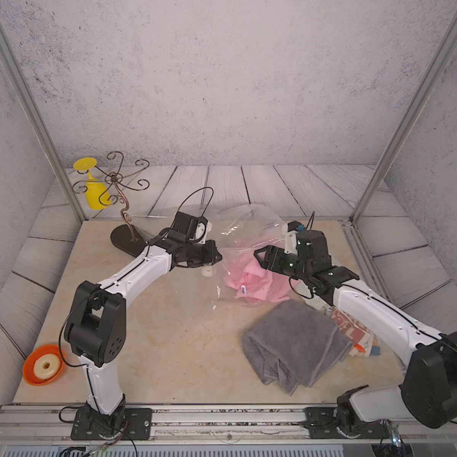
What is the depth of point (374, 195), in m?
1.143
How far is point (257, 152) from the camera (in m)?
1.046
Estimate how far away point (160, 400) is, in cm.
79.1
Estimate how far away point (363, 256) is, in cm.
113.1
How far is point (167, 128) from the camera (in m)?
0.970
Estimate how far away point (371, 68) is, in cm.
83.2
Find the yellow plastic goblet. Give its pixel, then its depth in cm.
(96, 192), 98.1 cm
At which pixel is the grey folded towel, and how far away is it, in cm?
(293, 346), 83.4 cm
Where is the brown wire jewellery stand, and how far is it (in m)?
(114, 178), 0.920 m
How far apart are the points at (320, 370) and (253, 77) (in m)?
0.870
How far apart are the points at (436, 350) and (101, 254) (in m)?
1.023
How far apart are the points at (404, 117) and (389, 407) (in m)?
0.860
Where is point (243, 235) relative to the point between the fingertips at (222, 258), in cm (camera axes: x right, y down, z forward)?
7.8, -7.0, 9.9
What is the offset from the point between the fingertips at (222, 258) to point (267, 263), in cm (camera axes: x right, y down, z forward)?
11.4, 0.7, -11.9
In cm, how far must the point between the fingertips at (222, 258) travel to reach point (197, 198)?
23.3
